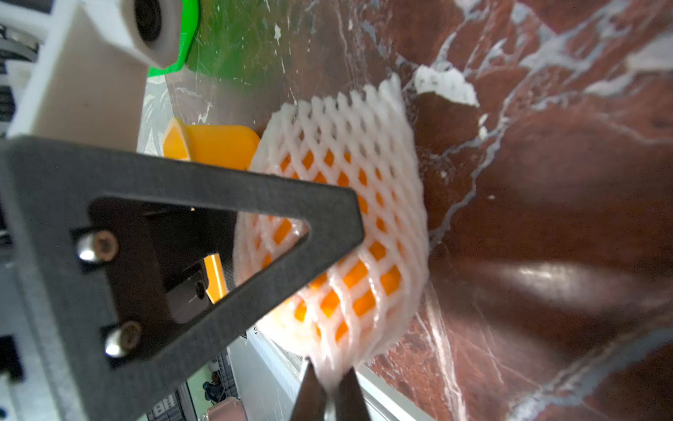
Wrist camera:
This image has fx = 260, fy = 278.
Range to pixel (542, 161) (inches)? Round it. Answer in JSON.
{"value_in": 3}

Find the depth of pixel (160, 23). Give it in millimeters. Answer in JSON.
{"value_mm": 100}

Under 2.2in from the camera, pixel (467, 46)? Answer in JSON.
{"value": false}

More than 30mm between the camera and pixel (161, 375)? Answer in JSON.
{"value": true}

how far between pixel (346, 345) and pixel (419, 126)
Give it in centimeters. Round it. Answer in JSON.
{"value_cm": 8}

